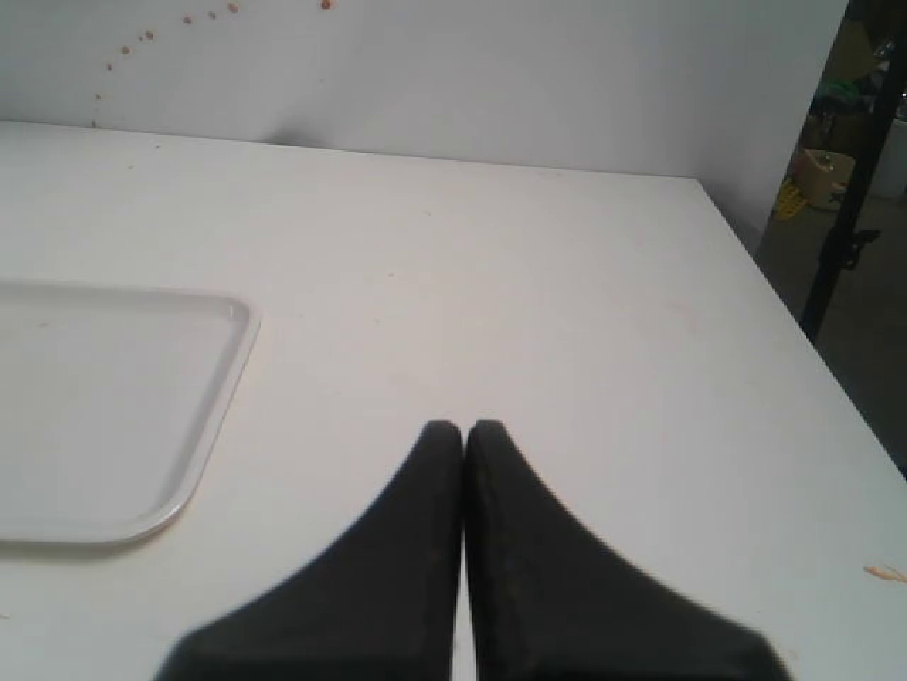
How far left or right of the fingertips is the white tray seen at (214, 413)? In cm, please. Roughly is fine. Write numbers in words. Left by thirteen centimetres.
